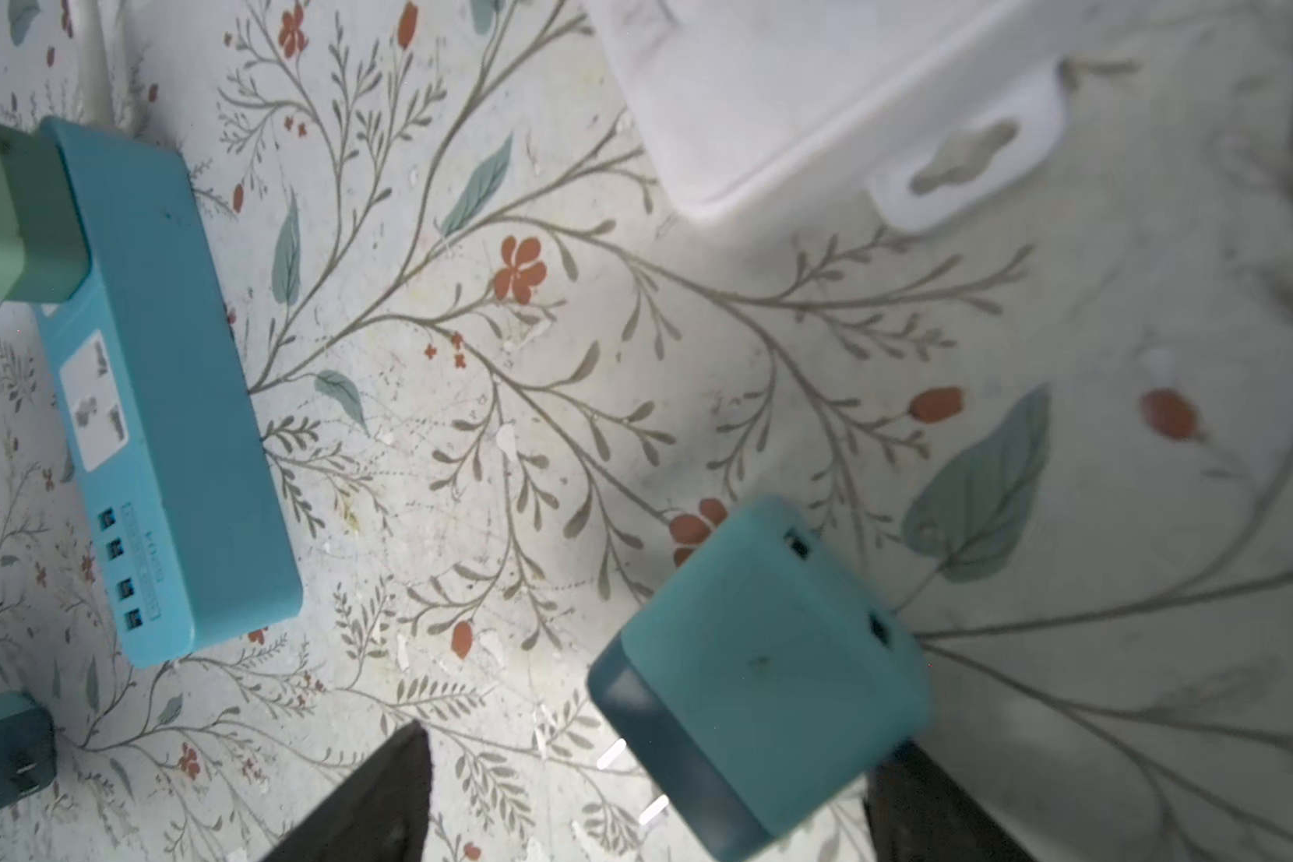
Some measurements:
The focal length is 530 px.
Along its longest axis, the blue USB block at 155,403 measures 15 cm.
